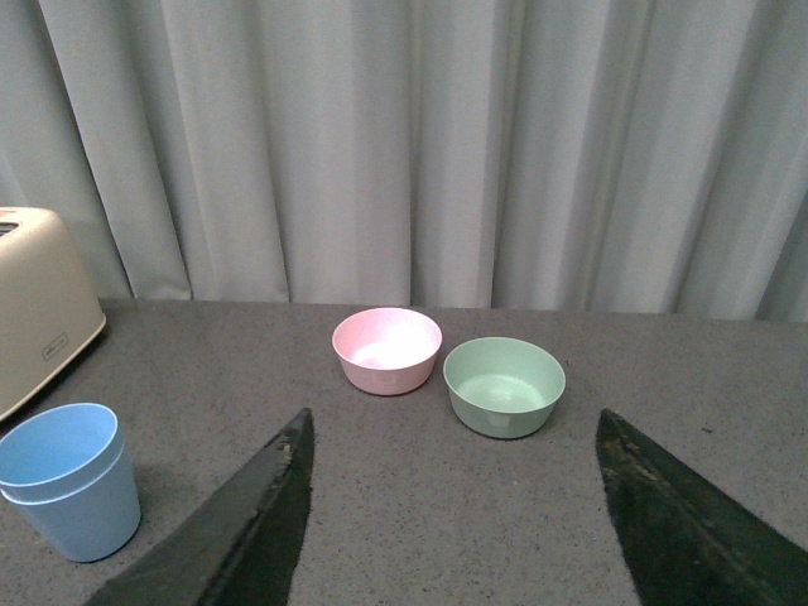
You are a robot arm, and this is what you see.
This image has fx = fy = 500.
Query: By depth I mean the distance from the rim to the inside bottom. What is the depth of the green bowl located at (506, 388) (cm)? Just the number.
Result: 5
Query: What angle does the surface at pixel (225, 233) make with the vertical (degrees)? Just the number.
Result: 10
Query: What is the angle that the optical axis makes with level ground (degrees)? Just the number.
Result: 29
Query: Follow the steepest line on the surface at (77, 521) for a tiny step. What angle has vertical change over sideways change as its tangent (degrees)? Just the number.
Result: 83
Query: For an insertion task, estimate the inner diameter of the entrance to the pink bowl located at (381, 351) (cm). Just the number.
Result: 12
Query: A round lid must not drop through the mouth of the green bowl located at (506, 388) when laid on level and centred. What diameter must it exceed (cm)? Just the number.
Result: 11
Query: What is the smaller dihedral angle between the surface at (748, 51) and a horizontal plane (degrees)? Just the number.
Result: 89
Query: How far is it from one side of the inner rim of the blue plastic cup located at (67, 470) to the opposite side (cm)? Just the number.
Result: 7
